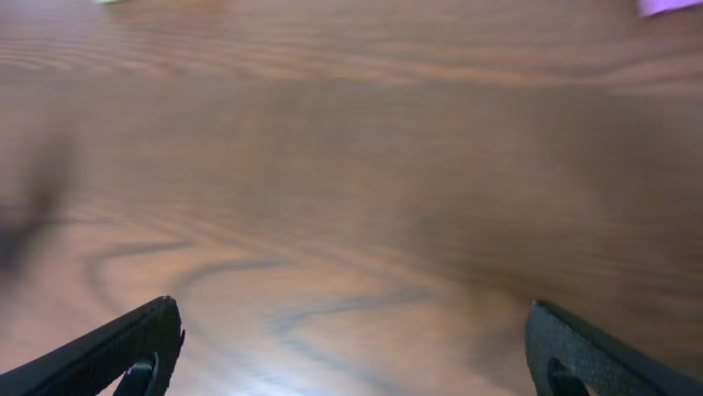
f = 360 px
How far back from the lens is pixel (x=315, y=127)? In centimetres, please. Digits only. 32.0
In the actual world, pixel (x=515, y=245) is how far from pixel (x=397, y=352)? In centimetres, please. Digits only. 10.6
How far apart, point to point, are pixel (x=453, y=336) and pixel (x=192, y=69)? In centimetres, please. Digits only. 37.1
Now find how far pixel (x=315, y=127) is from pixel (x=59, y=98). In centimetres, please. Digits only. 34.5
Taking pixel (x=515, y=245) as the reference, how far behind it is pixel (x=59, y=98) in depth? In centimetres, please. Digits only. 19.1
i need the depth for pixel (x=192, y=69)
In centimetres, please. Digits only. 39.3
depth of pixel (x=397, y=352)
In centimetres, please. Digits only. 22.8
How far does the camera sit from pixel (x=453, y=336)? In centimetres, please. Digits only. 22.4
